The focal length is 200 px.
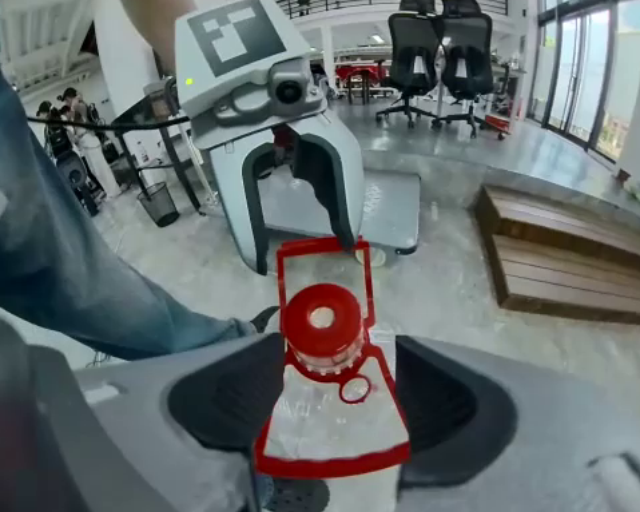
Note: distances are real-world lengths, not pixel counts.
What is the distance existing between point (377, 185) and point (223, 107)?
3.275ft

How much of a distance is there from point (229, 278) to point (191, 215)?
828 mm

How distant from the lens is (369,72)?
2.816m

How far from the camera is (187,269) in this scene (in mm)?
989

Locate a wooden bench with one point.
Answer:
(577,266)

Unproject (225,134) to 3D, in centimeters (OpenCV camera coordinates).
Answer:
(-7.0, -8.5, 12.3)

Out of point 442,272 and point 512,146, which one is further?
point 512,146

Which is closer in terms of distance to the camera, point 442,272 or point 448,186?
point 442,272

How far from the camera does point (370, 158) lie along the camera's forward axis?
3.626 ft

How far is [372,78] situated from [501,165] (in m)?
3.772

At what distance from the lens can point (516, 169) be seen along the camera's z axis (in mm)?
793

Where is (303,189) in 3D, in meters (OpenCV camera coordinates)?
(-0.091, -0.359, 1.045)

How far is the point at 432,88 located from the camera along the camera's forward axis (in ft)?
4.394

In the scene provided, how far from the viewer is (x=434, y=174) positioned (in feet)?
3.281

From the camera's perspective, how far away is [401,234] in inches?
28.11

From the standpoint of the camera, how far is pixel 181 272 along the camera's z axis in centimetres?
97.7

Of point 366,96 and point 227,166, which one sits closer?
point 227,166

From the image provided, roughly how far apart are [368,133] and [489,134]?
1362 millimetres
